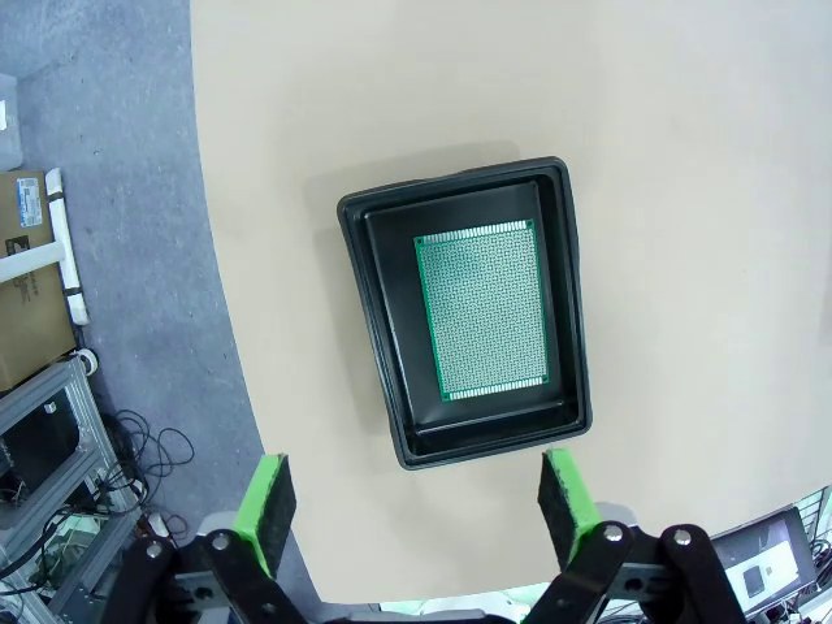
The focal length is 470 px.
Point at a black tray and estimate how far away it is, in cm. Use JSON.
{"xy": [434, 429], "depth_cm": 33.6}
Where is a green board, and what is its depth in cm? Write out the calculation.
Position in the image: (477, 272)
Edge pixels: (427, 320), (541, 300)
Size in pixels = √((541 − 427)² + (320 − 300)²) = 116 px
Physical size ≈ 7.9 cm
Depth = focal length × physical size / size in pixels = 470 × 7.9 / 116 = 32.0 cm
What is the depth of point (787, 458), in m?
0.371
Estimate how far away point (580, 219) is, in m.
0.297
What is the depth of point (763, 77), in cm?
26.0
